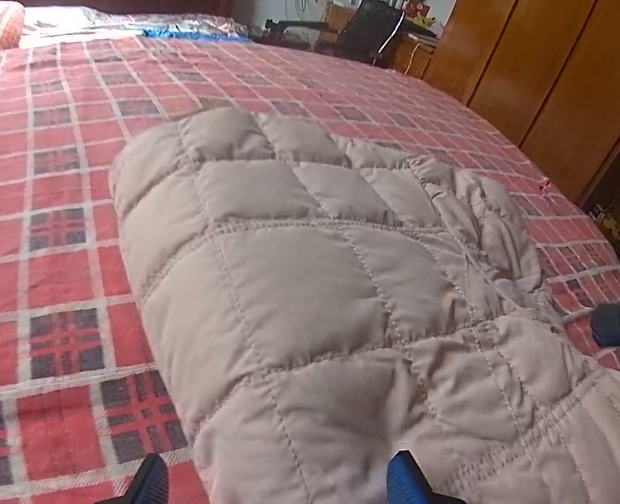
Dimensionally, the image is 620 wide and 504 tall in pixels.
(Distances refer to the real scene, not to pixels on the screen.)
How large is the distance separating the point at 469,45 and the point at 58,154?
2.07 metres

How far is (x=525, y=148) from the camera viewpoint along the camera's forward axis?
1.67 metres

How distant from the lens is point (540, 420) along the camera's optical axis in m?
0.14

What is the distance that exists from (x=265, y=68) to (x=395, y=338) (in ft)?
1.98

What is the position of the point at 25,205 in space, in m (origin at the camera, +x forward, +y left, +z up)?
(0.264, 0.206, 0.046)

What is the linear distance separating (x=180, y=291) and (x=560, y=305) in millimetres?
401

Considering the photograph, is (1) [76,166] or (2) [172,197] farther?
(1) [76,166]

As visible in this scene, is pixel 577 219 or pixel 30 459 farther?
pixel 577 219

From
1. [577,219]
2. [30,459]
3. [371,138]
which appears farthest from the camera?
[577,219]

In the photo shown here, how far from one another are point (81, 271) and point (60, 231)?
44 millimetres

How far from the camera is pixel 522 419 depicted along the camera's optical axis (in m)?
0.14

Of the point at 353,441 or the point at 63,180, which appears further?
the point at 63,180

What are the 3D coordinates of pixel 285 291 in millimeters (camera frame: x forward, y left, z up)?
(148, 9, -14)

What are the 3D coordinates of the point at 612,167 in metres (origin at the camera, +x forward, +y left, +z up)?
(1.351, -1.186, 0.409)

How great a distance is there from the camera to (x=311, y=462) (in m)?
0.11

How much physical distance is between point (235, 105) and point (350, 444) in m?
0.45

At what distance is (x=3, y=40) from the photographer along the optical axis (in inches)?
40.30

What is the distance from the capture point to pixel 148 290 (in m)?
0.17

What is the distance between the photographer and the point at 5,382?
0.17m

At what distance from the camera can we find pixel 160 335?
0.16 metres

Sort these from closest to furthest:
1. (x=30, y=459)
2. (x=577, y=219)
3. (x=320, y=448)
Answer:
(x=320, y=448), (x=30, y=459), (x=577, y=219)

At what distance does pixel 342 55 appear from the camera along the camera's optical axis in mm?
2409

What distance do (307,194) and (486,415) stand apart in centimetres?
12.1
